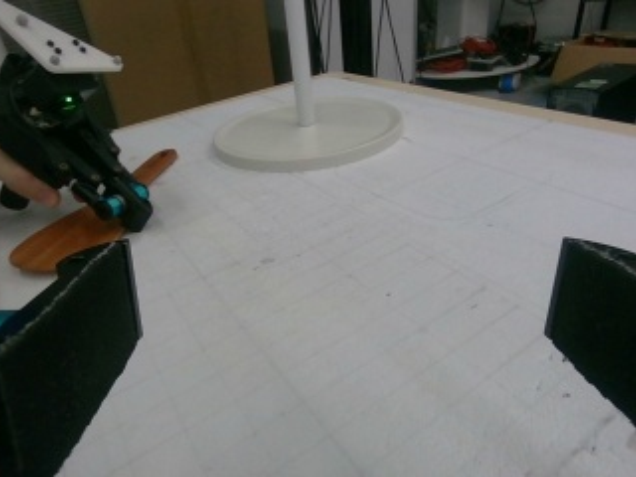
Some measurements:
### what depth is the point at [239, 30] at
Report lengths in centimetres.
around 178.8 centimetres

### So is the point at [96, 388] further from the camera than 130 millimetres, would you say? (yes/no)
no

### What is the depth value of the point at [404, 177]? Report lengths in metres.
around 0.367 metres

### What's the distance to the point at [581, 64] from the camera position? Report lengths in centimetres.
around 219.3 centimetres

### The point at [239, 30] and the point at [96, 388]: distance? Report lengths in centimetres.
around 195.6 centimetres

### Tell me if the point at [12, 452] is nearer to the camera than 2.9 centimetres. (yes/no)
no

